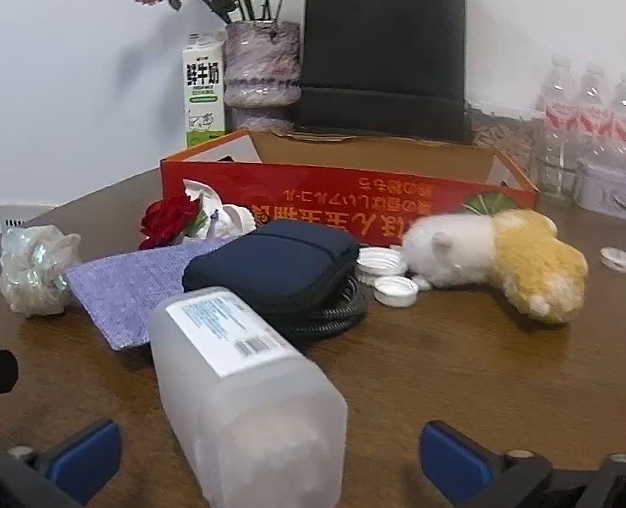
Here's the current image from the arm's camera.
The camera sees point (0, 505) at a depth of 0.07m.
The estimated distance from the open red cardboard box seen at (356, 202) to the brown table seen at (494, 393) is 0.21m.
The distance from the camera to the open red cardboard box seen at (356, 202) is 0.39m.
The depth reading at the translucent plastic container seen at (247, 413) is 0.12m.
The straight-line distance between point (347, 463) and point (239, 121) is 0.71m.
